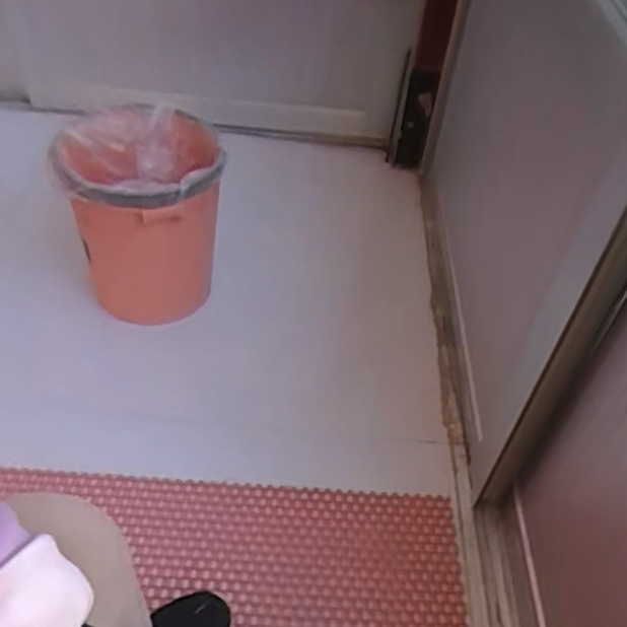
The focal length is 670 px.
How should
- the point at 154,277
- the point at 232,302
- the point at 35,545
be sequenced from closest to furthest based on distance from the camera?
the point at 35,545 → the point at 154,277 → the point at 232,302

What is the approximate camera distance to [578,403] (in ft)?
2.502

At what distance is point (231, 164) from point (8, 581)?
46.08 inches

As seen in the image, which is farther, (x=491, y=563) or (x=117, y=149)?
(x=117, y=149)

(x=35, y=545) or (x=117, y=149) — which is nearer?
(x=35, y=545)

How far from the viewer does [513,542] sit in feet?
2.812

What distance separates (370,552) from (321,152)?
0.758m

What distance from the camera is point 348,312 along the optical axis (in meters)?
1.596

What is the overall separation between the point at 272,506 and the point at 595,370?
434 millimetres

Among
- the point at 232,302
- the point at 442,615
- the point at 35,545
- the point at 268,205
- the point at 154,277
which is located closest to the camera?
the point at 35,545

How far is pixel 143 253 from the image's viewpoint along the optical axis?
0.905 meters

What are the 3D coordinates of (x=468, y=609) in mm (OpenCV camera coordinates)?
(190, 363, 818)

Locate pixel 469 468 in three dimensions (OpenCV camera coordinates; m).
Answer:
(0.219, 0.218, 0.938)

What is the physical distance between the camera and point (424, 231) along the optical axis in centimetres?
136.6

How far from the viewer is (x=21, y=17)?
1187mm

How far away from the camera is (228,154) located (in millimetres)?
1351

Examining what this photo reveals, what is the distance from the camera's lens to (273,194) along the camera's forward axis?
4.722ft

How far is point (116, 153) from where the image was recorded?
96.1 centimetres

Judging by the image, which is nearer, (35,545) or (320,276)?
(35,545)

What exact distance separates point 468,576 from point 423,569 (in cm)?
5.8

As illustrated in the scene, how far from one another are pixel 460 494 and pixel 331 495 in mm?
186

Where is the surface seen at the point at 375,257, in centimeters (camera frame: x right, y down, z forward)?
(13.7, -12.4, 146.6)

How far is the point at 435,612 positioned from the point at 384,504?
0.474 ft
